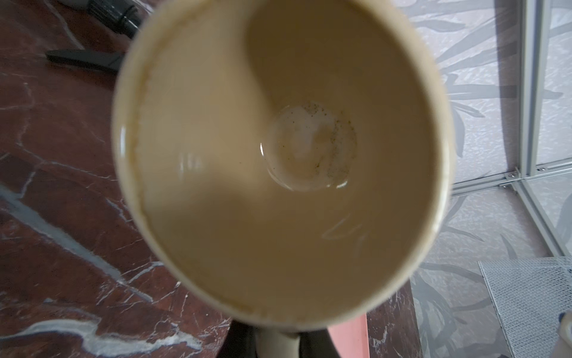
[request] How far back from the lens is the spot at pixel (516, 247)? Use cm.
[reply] 60.4 cm
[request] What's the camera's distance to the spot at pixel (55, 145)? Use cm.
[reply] 14.6 cm
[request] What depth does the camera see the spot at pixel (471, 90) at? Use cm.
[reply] 49.1 cm
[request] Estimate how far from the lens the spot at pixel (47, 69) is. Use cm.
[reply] 15.4 cm
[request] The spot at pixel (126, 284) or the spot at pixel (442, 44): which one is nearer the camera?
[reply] The spot at pixel (126, 284)
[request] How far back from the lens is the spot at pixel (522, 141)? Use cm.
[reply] 54.5 cm
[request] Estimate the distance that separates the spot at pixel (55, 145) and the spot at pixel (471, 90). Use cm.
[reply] 73.6 cm
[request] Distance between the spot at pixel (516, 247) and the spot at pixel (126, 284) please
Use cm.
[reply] 94.3 cm
